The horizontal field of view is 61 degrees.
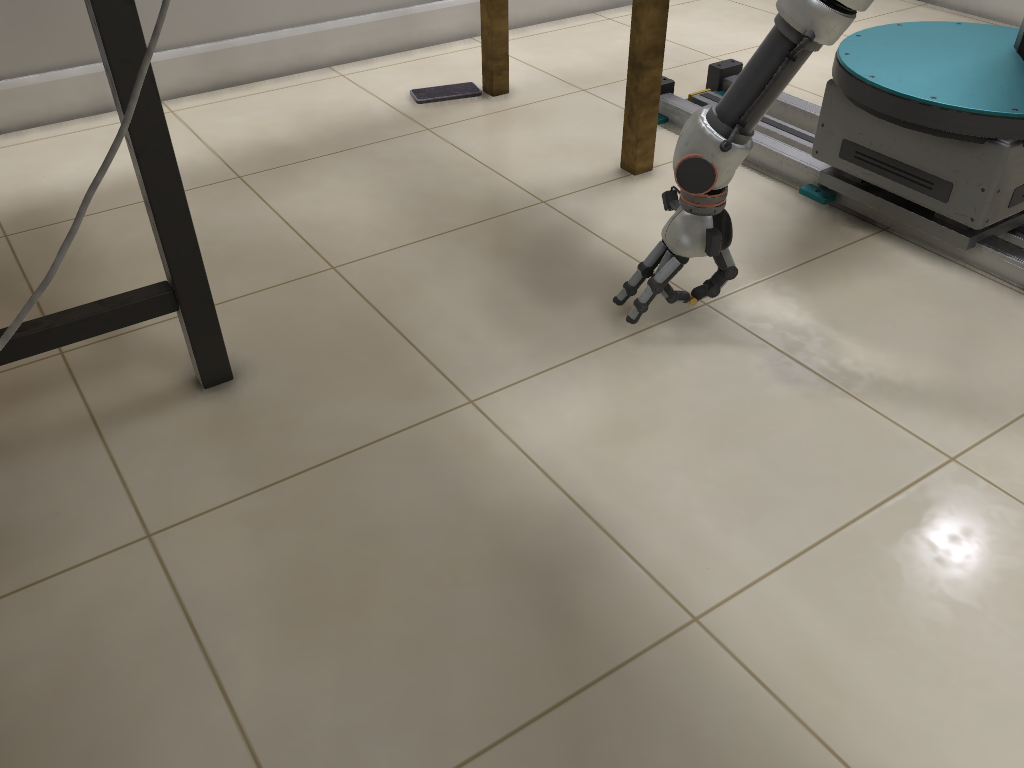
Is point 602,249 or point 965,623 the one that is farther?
point 602,249

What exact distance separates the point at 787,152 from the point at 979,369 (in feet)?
2.012

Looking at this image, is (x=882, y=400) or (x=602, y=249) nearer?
(x=882, y=400)

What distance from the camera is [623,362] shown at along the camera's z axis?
115.4cm

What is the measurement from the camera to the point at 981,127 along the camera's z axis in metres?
1.194

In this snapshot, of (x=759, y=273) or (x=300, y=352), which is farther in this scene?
(x=759, y=273)

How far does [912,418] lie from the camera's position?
1061 millimetres

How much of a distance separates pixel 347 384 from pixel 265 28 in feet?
4.030

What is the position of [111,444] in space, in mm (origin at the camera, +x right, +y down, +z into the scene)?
(-479, 72, 1034)

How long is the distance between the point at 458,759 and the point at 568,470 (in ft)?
1.187

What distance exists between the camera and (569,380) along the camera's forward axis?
1.125 metres

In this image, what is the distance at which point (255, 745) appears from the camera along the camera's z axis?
0.735 meters

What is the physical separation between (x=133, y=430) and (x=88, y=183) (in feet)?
2.492

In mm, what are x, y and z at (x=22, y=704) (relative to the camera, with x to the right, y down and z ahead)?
(-434, 284, 767)

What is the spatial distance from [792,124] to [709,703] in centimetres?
136.8

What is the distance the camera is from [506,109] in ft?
6.126

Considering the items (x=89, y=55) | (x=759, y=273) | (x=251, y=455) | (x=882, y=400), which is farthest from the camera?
(x=89, y=55)

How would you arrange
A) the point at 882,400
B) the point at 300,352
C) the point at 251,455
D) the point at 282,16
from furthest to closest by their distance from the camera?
1. the point at 282,16
2. the point at 300,352
3. the point at 882,400
4. the point at 251,455

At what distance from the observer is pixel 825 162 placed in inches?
57.39

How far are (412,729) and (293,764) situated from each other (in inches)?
3.99

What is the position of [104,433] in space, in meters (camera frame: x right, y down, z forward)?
(-0.495, 0.060, 1.050)

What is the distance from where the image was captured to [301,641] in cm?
81.6

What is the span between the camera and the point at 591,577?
87.3 cm
